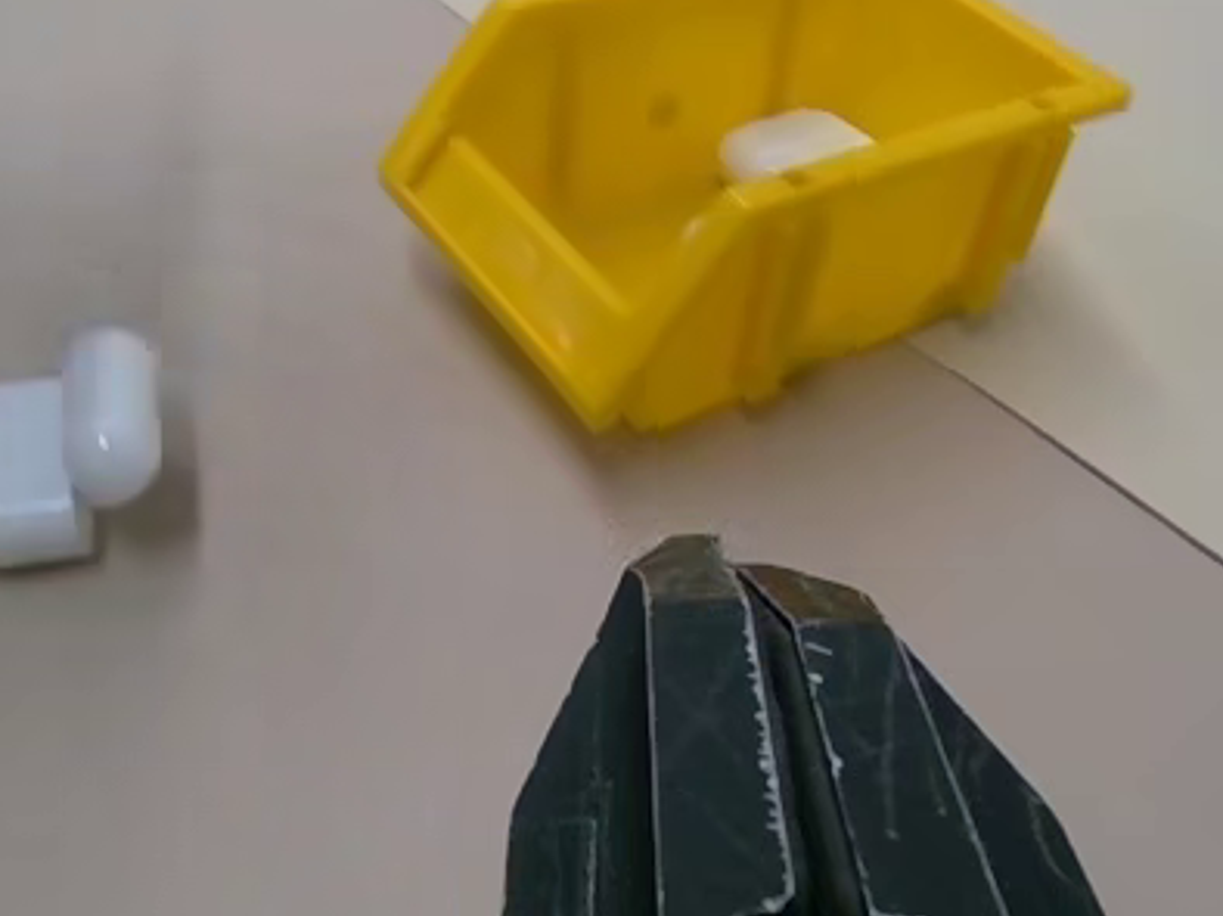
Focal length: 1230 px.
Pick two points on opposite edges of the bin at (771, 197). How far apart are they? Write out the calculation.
Physical size: about 15.9 cm
Opposite edges: (489, 9), (949, 316)
Size in pixels = sqrt((949 - 489)^2 + (316 - 9)^2) = 553 px
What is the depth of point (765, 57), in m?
0.398
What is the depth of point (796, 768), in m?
0.066
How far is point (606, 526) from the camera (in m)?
0.298
